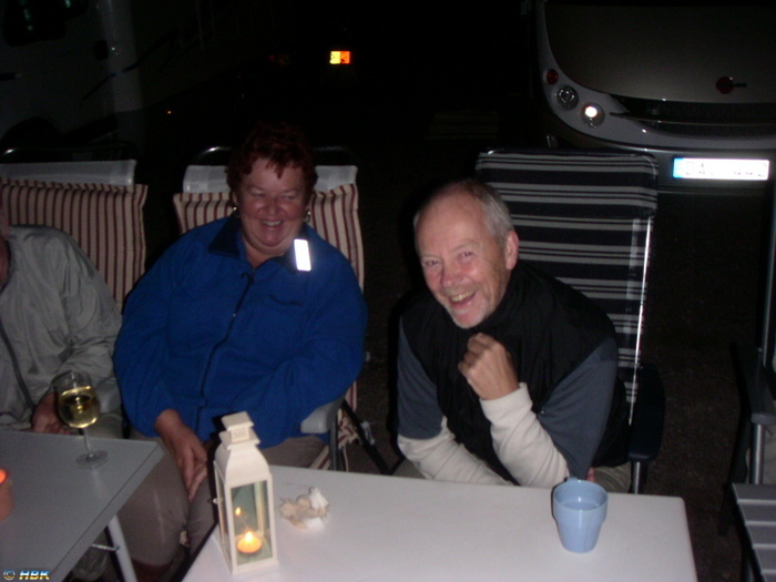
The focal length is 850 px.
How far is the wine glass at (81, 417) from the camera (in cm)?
173.0
